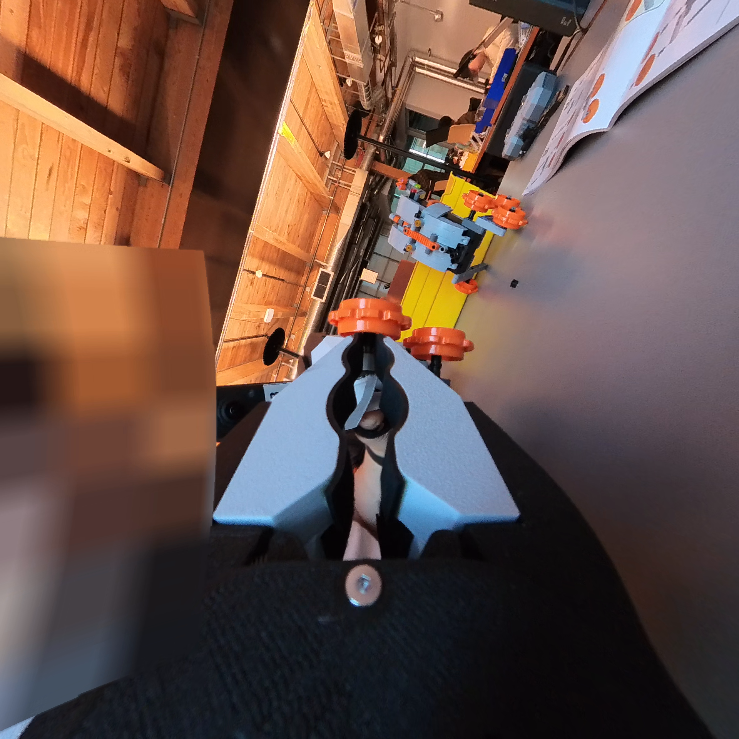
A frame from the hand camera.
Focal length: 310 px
- The grey table at pixel (619, 380) is how far from the open instruction booklet at pixel (639, 68)?
- 8.6 in
- distance from camera to pixel (514, 721)?
- 1.5 in
- Could you estimate how far pixel (273, 402) is from the camera?
- 3.8 in
- How far is the partly built grey model at pixel (435, 236) to pixel (514, 721)?
- 15.9 in
- In this photo, does the open instruction booklet at pixel (639, 68) lie less than 4 in from the point the shot was taken from? (yes/no)
- no
- Depth estimate for the grey table at pixel (619, 380), please.
- 4.8 in
- How far into the scene is pixel (657, 366), counting from the camera?
- 4.2 in
